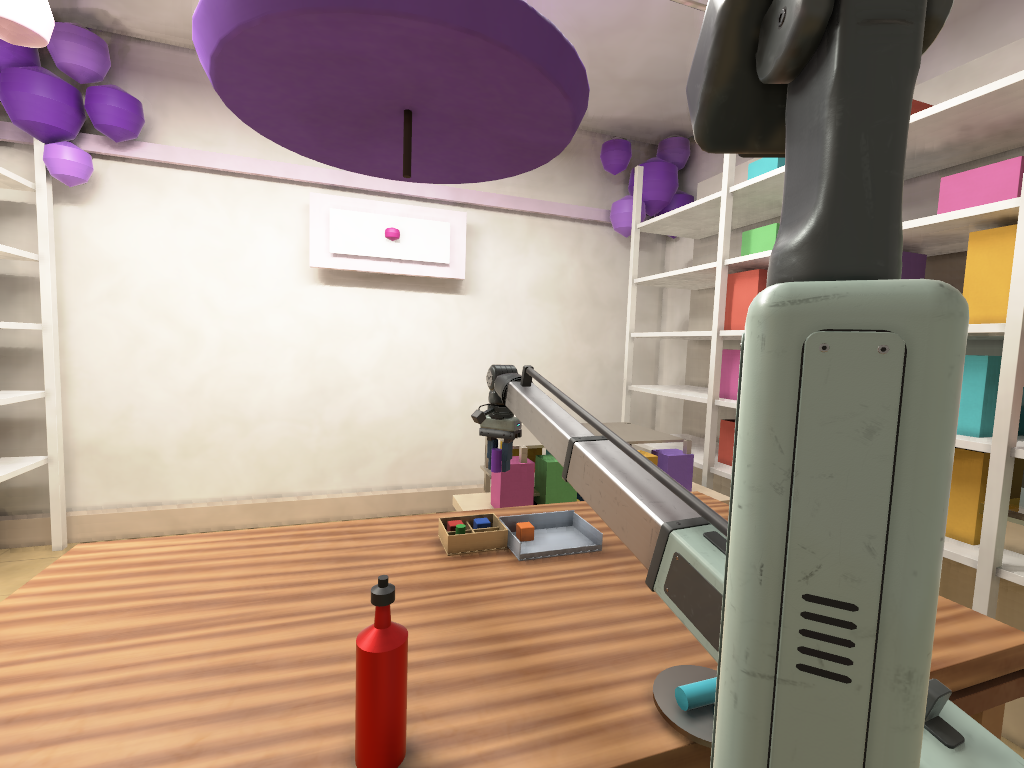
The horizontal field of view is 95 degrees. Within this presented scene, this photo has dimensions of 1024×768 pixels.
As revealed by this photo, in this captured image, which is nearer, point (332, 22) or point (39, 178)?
point (332, 22)

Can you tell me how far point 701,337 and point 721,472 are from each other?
36.20 inches

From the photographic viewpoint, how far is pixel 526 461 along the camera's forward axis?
2.116 meters

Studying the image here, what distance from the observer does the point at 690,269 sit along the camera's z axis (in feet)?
9.664

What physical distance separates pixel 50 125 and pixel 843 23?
3.872 metres

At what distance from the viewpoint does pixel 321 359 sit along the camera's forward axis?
11.424 feet

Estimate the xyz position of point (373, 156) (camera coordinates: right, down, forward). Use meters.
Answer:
(-0.594, -0.976, 2.024)

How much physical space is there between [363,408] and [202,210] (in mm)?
1703

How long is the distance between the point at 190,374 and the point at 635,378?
3.542 meters

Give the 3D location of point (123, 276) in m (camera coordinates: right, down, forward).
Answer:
(-2.511, -0.695, 3.048)

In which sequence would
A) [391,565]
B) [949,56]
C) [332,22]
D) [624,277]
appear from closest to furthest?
1. [391,565]
2. [332,22]
3. [949,56]
4. [624,277]

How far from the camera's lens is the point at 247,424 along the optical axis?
3.359 metres

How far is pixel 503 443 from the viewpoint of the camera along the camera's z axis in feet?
3.793

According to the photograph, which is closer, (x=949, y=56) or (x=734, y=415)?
(x=949, y=56)

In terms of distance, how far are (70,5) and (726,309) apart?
4.160m

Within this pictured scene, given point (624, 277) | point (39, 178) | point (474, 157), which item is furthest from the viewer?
point (624, 277)

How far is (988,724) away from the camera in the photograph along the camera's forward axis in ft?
2.875

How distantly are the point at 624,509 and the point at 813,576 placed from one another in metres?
0.464

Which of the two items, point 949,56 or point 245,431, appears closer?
point 949,56

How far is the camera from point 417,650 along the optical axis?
2.526 ft

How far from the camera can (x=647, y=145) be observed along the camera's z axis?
13.835 feet

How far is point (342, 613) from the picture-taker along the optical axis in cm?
86.7

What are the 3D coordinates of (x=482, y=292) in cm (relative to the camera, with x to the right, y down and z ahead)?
(-24.0, -74.5, 383.8)
